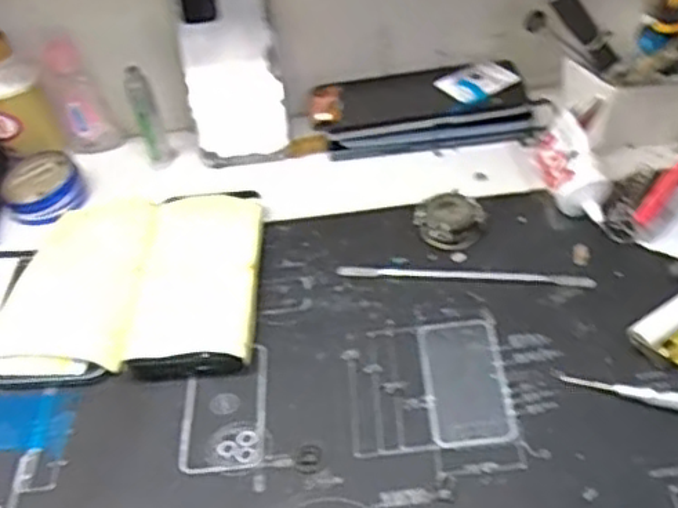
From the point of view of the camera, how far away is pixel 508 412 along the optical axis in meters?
0.455

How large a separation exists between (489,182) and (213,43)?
238mm

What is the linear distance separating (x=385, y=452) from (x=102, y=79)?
0.414 m

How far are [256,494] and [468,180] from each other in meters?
0.296

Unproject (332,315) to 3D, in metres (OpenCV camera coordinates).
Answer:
(-0.004, 0.040, 0.525)

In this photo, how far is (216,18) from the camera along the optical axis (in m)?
0.614

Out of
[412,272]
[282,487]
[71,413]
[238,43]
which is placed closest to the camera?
[282,487]

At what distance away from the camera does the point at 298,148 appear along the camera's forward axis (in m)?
0.665

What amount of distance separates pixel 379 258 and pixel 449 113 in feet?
0.476

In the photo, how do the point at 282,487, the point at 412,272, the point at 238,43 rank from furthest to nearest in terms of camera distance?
1. the point at 238,43
2. the point at 412,272
3. the point at 282,487

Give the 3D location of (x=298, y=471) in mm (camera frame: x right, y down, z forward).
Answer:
(-22, 121, 445)

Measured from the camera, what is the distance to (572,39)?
1.958 ft

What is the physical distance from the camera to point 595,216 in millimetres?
540

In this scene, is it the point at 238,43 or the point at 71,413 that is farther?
the point at 238,43

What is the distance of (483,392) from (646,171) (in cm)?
22.6

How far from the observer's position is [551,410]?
45.3cm

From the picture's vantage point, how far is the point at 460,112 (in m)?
0.627

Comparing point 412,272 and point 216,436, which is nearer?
point 216,436

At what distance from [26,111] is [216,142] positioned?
0.496 feet

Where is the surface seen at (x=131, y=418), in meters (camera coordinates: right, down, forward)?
(-0.125, 0.100, 0.485)

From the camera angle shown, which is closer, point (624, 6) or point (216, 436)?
point (216, 436)

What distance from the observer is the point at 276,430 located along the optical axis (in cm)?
46.7

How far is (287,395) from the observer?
48.3 centimetres
